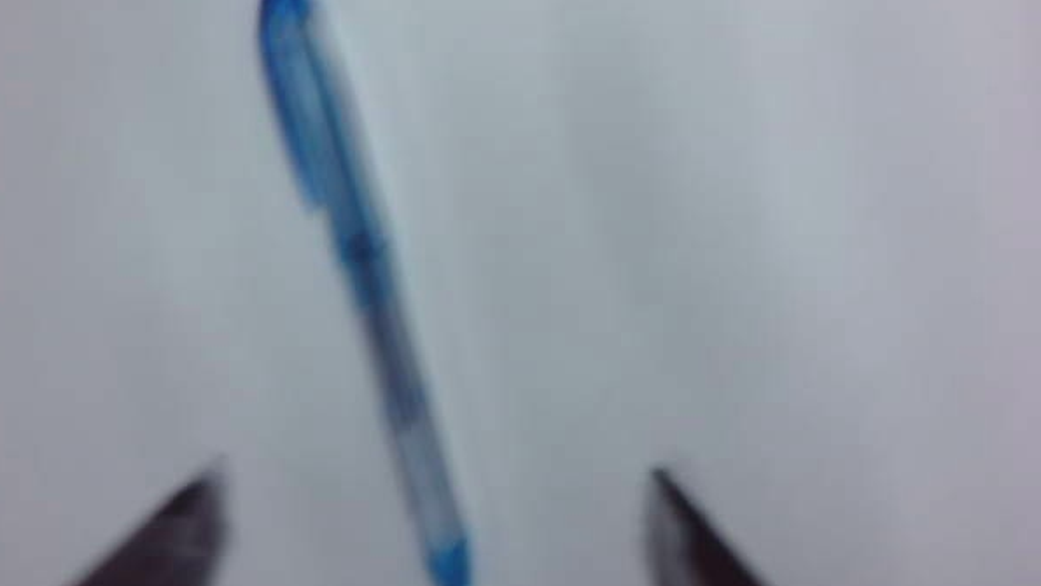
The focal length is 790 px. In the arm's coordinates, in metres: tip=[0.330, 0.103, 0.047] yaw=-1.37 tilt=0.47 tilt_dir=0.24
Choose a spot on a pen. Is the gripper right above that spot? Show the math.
Pen: pixel (356, 256)
Spot straight below the gripper: (466, 299)
Error right in the picture ≈ -0.026 m
Error up in the picture ≈ 0.011 m
Picture right, in the arm's axes = (cos(yaw), sin(yaw)) = (cos(-1.37), sin(-1.37)) = (0.199, -0.980)
Picture up, in the arm's axes = (-sin(yaw), cos(yaw)) = (0.980, 0.199)
Move = error right × picture right + error up × picture up = -0.026 × (0.199, -0.980) + 0.011 × (0.980, 0.199) = (0.006, 0.028) m
Goal = tip + move = (0.330, 0.103) + (0.006, 0.028) = (0.336, 0.131) m
Distance to move = √(0.006² + 0.028²) = 0.029 m
Lined up (within 0.02 m)? 0.029 ≥ 0.02, so no
